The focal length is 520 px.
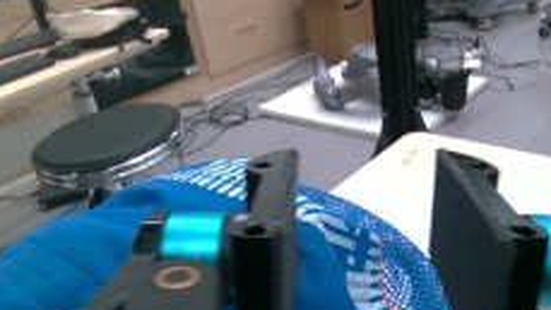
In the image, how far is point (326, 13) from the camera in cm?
297.1

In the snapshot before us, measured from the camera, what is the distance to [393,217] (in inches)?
21.58

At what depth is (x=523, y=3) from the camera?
3.392 meters

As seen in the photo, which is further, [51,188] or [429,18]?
[429,18]

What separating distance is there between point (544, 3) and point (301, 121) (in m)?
2.062

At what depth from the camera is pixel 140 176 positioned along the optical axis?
41.04 inches

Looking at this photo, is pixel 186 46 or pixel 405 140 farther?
pixel 186 46

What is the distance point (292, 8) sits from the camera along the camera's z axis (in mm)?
3218

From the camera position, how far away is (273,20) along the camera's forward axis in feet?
10.302

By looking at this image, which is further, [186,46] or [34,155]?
[186,46]

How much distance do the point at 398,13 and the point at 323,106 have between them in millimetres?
1174

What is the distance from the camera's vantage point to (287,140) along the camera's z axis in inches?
89.36

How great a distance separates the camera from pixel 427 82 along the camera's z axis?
7.364ft

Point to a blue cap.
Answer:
(383, 303)

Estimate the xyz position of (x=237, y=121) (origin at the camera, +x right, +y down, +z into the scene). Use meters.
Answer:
(-0.180, -0.161, 2.554)

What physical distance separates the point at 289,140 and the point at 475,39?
144.7 cm

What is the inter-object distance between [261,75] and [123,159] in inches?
84.55

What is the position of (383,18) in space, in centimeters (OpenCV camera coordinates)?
(28.2, -35.4, 134.3)
